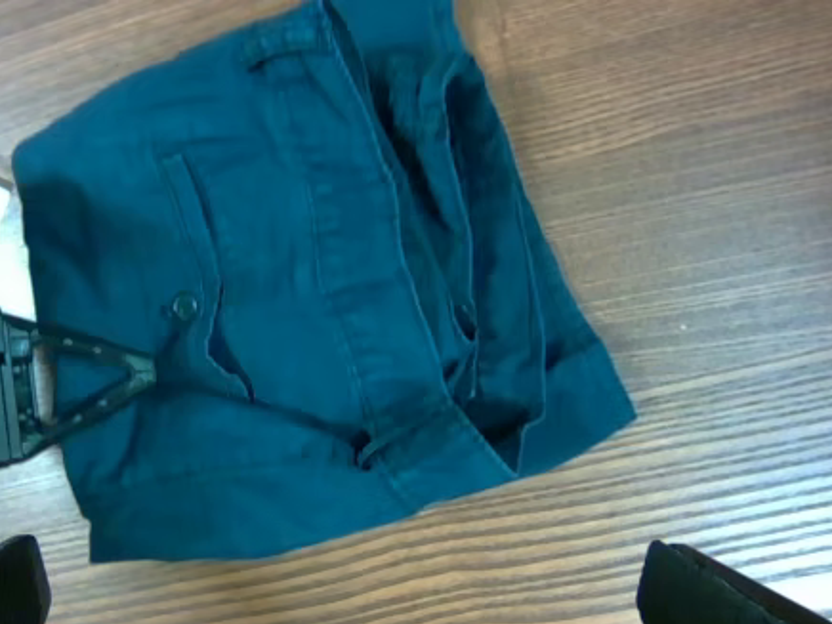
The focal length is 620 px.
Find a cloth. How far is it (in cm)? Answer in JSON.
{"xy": [283, 231], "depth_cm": 32.5}
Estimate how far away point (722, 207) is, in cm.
30.0
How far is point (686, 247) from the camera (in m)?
0.302
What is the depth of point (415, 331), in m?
0.311
